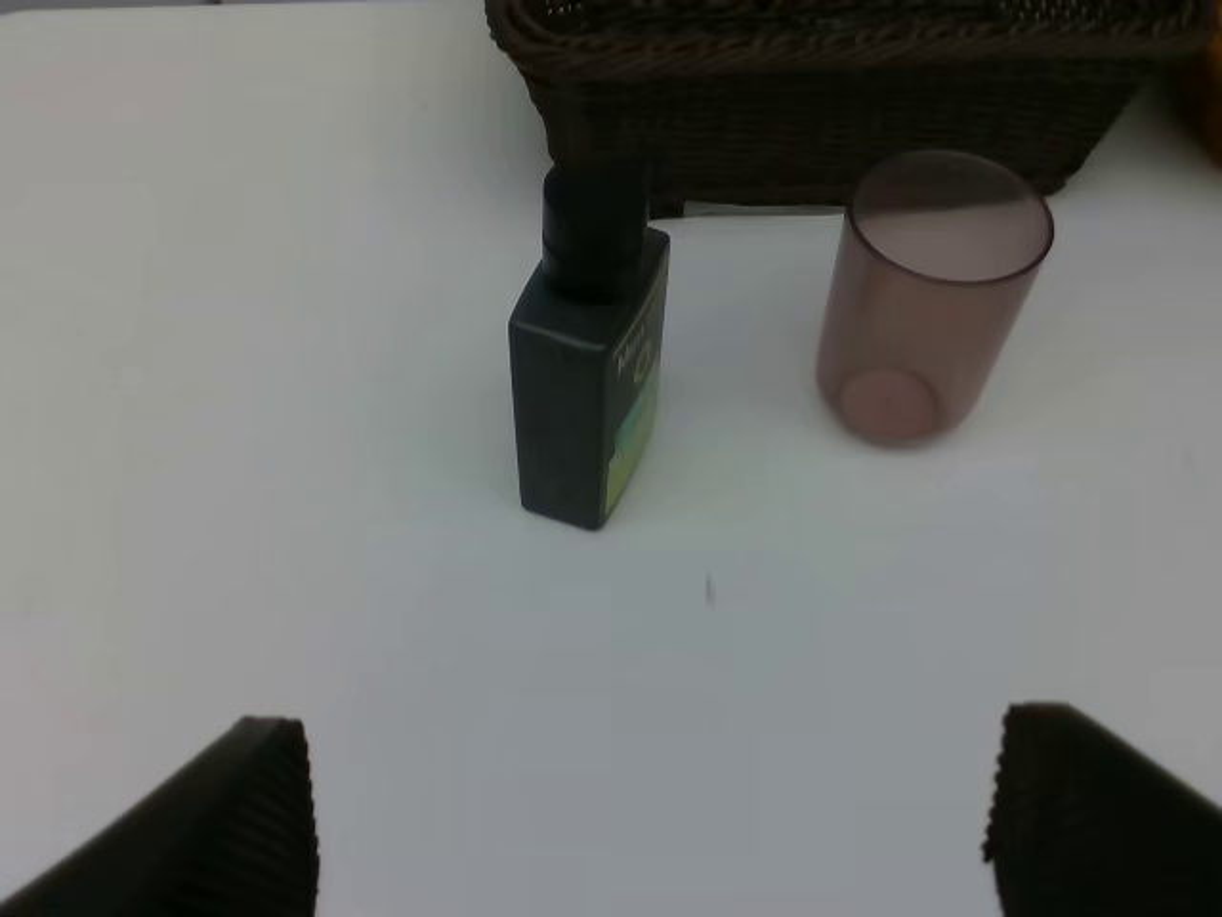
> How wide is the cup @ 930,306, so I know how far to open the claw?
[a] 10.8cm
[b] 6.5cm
b
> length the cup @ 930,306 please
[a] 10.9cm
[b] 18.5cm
a
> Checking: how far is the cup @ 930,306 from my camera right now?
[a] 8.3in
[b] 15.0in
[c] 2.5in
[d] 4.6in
b
